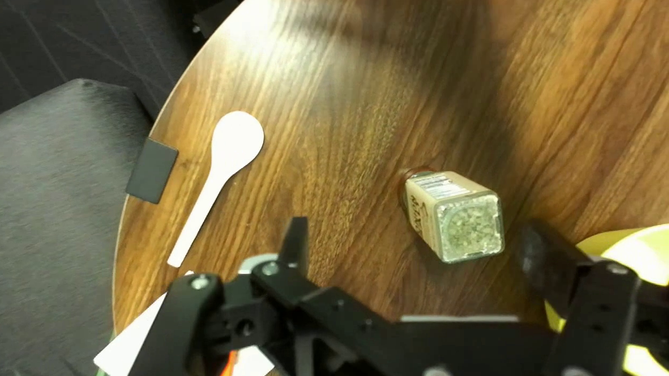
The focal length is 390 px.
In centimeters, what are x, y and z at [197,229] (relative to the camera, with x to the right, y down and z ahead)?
(-11.5, 3.5, 33.0)

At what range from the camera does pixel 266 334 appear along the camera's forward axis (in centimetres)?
11.7

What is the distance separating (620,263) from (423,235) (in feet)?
0.555

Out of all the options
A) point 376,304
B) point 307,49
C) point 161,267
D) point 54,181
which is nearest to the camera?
point 307,49

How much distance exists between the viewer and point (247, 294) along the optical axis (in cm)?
11.2

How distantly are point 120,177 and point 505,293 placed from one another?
2.927 feet

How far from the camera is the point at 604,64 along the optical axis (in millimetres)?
334

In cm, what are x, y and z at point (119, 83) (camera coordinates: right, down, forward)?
(-66.8, -32.6, 122.9)

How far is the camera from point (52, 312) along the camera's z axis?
99.7 centimetres

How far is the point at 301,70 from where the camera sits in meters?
0.315

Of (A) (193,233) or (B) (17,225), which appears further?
(B) (17,225)

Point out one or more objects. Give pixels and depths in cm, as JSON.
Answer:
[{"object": "white spoon", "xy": [229, 150], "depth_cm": 31.6}, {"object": "salt bottle", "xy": [469, 225], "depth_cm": 24.6}]

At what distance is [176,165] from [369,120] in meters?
0.163

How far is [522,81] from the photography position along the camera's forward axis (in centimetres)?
33.2

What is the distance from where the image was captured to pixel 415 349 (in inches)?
2.96

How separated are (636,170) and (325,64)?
0.302 meters

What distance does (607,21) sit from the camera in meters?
0.325

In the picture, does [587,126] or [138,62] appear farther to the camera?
[138,62]
